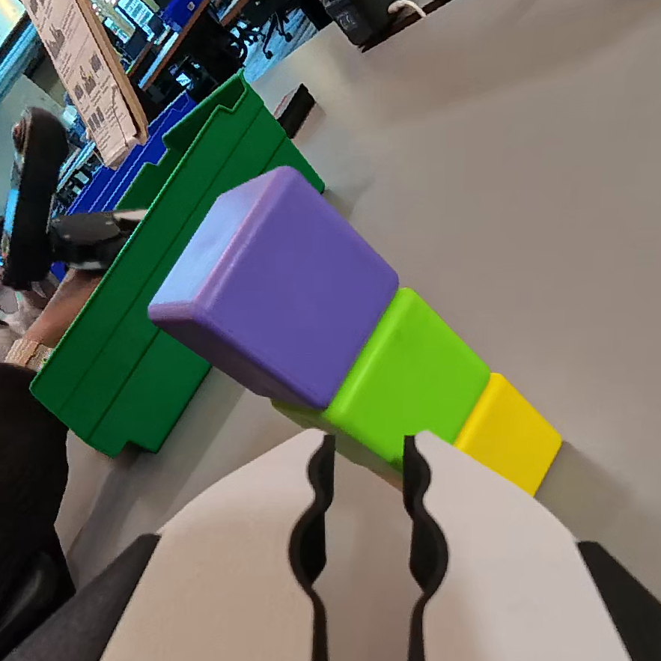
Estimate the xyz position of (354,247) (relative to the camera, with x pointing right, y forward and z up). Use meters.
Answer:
(0.007, 0.159, 0.019)

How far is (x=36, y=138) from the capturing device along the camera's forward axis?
485 millimetres

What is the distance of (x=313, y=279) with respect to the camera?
0.502 ft

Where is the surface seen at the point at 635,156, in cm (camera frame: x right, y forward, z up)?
(12.9, 26.8, 7.0)

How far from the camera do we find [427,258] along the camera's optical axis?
0.35 meters

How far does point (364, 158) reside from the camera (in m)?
0.53

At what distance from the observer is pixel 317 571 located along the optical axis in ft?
0.34

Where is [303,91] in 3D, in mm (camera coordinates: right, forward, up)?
(-25, 756, 252)

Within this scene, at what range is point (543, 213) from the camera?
0.958ft

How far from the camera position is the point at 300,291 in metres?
0.15

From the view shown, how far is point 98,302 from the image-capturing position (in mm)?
442

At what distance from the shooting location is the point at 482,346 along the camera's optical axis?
263 millimetres
